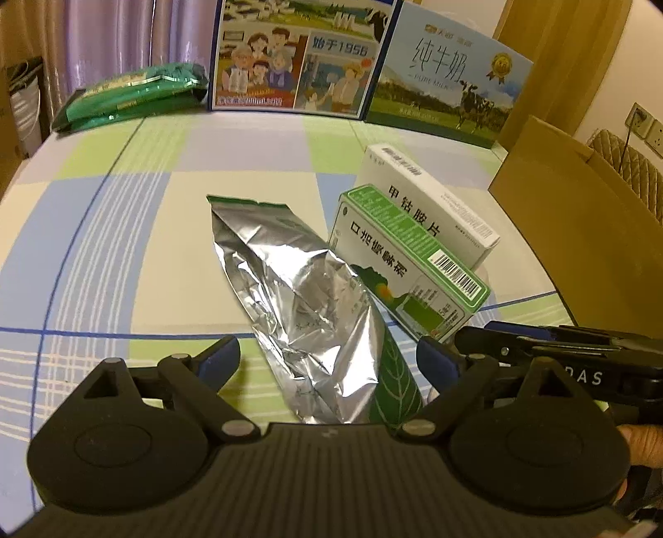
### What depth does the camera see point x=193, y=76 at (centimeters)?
approximately 31.5 centimeters

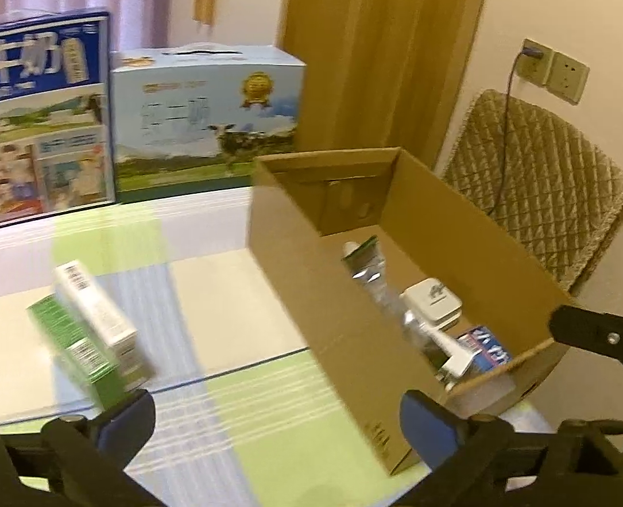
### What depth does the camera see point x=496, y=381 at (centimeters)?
approximately 29.2 centimeters

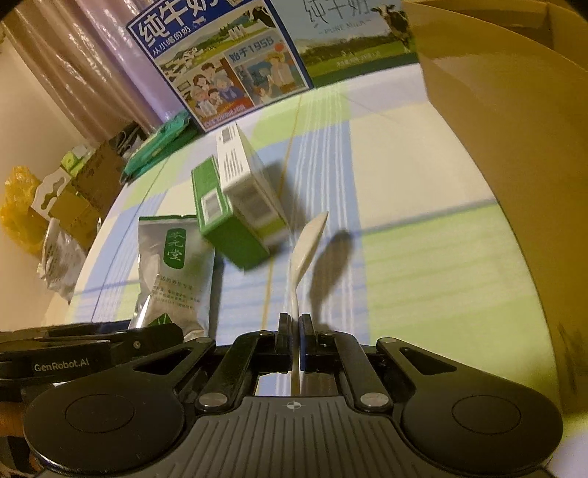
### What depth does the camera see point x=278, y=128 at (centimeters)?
approximately 35.7 centimeters

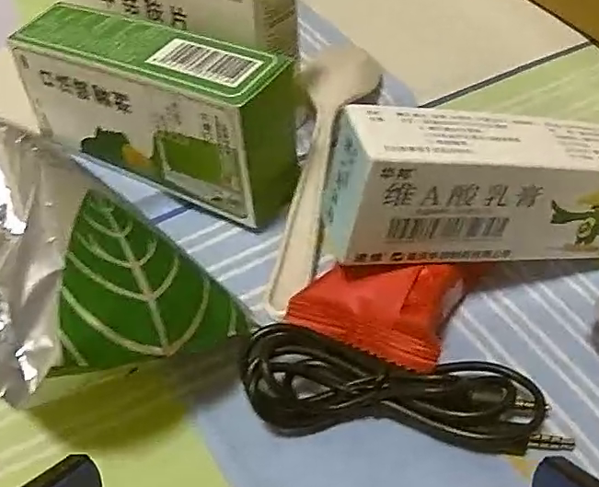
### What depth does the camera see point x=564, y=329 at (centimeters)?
approximately 20.6 centimeters

